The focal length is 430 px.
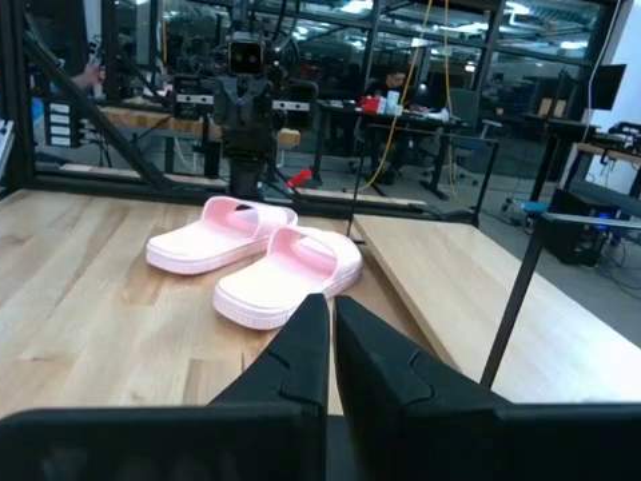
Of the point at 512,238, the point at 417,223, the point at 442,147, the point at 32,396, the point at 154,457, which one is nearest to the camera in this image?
the point at 154,457

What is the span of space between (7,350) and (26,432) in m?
0.382

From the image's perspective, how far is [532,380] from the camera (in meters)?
0.351

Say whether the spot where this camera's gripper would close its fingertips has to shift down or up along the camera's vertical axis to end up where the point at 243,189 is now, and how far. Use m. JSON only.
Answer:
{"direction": "up", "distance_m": 0.102}

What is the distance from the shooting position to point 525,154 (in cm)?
484.2

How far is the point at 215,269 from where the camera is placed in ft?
1.712

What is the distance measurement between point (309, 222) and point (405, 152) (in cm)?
445.0

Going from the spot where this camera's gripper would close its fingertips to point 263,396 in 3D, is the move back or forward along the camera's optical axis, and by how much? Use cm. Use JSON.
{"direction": "back", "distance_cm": 4.9}

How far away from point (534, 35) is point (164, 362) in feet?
17.236

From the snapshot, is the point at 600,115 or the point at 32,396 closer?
the point at 32,396

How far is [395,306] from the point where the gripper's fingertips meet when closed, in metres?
0.407

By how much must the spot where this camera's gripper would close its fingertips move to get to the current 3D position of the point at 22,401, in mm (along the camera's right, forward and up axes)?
(-212, 180, -94)

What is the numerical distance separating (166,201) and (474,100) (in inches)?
179.94

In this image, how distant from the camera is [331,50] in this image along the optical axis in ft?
13.835

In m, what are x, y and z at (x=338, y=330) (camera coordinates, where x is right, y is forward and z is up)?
(0.004, 0.090, -0.019)

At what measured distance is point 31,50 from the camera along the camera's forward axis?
0.612m

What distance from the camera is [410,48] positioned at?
14.406ft

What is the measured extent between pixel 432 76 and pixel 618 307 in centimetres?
288.6

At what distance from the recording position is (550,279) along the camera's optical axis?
3005mm

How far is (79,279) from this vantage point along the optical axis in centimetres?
44.8

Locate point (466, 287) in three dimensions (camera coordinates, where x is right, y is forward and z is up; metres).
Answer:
(0.158, 0.480, -0.051)

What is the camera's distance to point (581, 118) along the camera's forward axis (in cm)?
389.1

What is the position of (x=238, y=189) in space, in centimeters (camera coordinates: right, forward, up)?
(-13.6, 71.3, 8.5)

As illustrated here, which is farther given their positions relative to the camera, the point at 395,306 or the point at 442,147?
the point at 442,147

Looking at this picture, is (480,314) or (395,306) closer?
(480,314)

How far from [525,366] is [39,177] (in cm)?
73.8

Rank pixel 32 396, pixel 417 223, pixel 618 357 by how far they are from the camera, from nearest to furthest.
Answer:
pixel 32 396
pixel 618 357
pixel 417 223
